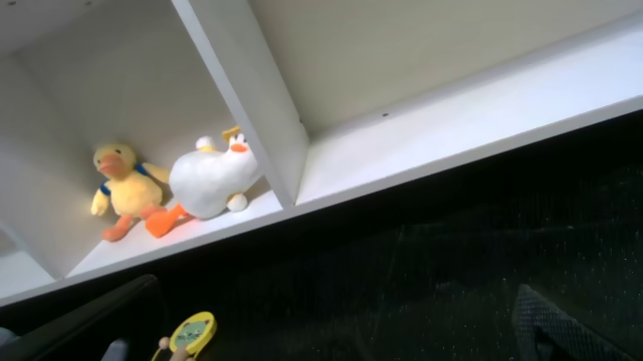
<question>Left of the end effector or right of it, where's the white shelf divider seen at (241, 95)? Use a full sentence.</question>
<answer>To line up with the white shelf divider seen at (241, 95), the gripper must shift left.</answer>
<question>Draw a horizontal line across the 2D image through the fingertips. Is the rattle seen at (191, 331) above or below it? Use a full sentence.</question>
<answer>In the 2D image, the rattle seen at (191, 331) is below the fingertips.</answer>
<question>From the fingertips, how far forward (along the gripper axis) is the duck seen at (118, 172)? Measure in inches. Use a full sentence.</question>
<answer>The gripper's remaining advance to be level with the duck seen at (118, 172) is 12.5 in.</answer>
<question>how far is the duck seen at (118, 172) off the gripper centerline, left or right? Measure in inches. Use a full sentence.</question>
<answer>The arm's lateral step to align the jaws with the duck seen at (118, 172) is 11.0 in left.</answer>
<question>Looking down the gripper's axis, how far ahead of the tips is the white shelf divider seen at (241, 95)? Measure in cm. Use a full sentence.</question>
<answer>The fingertips would draw even with the white shelf divider seen at (241, 95) after a forward move of 21.8 cm.</answer>
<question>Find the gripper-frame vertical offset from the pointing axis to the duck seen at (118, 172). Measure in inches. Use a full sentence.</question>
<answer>The gripper's vertical error to the duck seen at (118, 172), expressed in its own frame, is 4.9 in down.</answer>
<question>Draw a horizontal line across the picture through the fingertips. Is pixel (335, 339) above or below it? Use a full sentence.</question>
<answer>Pixel (335, 339) appears below the fingertips in the picture.</answer>
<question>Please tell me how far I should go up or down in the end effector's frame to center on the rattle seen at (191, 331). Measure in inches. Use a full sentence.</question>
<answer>The TCP, moving up or down in the gripper frame to center on the rattle seen at (191, 331), needs to go 9.0 in down.</answer>
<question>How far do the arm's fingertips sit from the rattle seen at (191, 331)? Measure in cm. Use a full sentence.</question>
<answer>The separation between the fingertips and the rattle seen at (191, 331) measures 31.0 cm.</answer>
